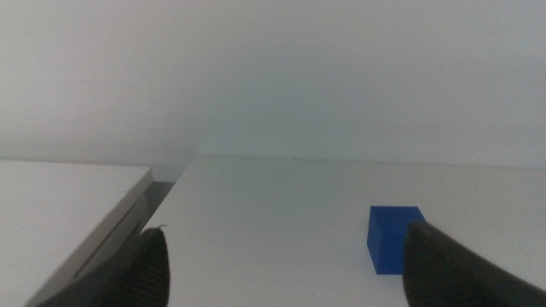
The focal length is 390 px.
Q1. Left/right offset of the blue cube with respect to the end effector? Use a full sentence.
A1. Measured left/right from the fingertips, the blue cube sits 119 millimeters to the right.

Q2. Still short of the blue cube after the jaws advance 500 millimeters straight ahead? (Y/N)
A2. N

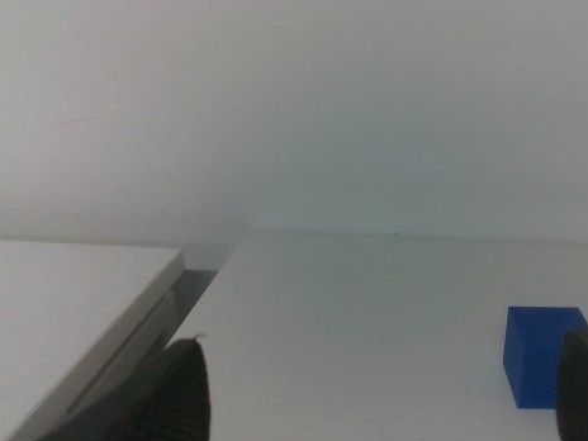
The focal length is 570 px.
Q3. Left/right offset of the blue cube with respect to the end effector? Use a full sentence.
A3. Measured left/right from the fingertips, the blue cube sits 119 millimeters to the right.

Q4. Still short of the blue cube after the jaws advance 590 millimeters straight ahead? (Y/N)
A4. N

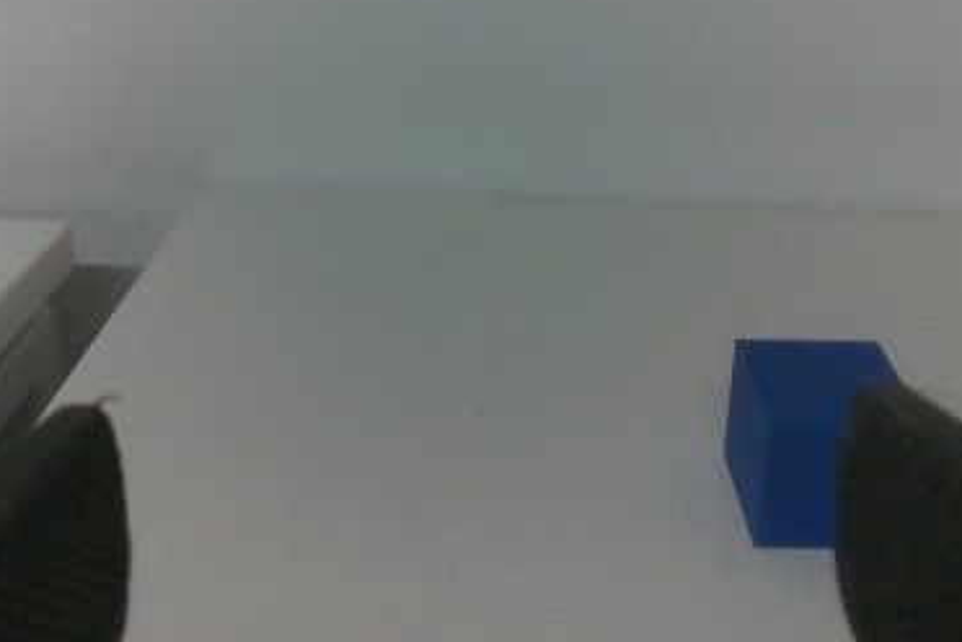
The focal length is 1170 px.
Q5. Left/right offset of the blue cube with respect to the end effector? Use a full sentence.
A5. Measured left/right from the fingertips, the blue cube sits 117 millimeters to the right.

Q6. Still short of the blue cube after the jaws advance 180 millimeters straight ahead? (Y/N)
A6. Y

